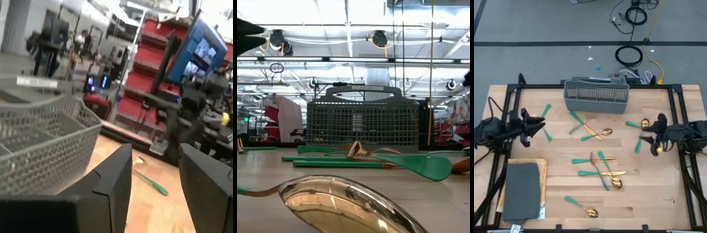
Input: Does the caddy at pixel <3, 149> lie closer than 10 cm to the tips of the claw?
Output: No.
